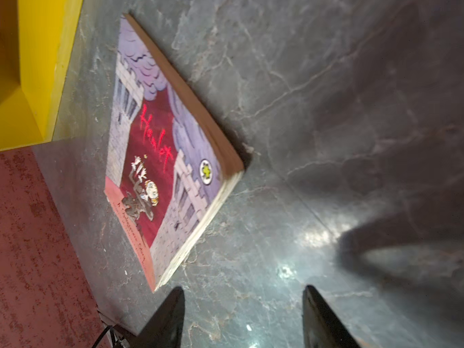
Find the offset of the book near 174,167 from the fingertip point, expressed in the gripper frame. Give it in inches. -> left 1.6; up 0.9; forward 2.8
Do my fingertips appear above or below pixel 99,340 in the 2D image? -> above
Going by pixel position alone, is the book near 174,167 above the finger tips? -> yes
